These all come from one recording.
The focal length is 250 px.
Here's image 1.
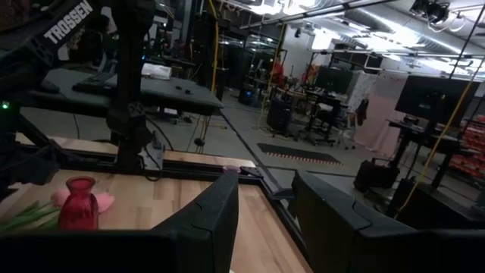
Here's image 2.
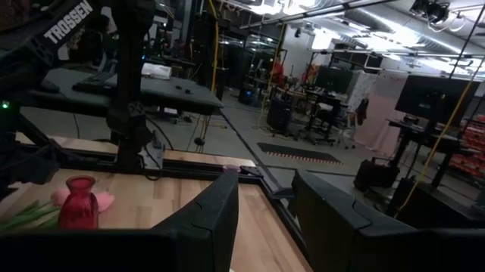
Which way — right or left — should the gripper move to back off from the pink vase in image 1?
right
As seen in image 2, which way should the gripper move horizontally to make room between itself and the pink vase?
right
